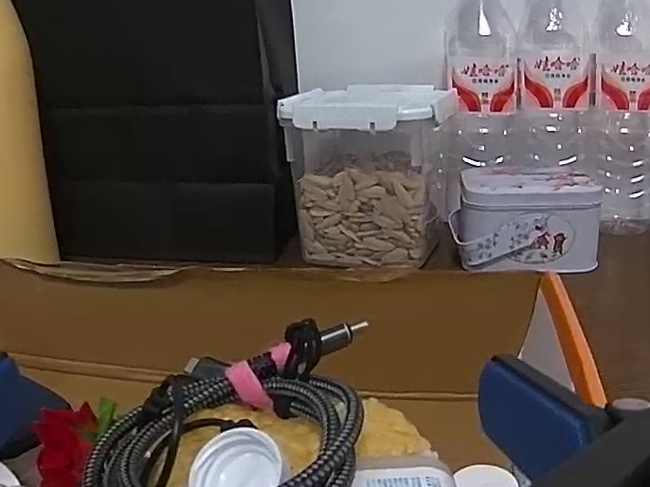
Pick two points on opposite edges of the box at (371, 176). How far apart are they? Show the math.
True size ~ 11.3 cm
Endpoints: (293, 176), (444, 176)
Size in pixels = 444 - 293 = 151 px
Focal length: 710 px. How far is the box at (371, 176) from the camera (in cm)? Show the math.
Distance = focal length * true size / size in pixels = 710 * 11.3 / 151 = 53.1 cm
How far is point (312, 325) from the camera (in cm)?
24.4
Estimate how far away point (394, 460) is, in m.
0.196
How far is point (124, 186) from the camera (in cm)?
57.9
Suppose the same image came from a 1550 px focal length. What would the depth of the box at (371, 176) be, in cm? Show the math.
Distance = focal length * true size / size in pixels = 1550 * 11.3 / 151 = 116.0 cm
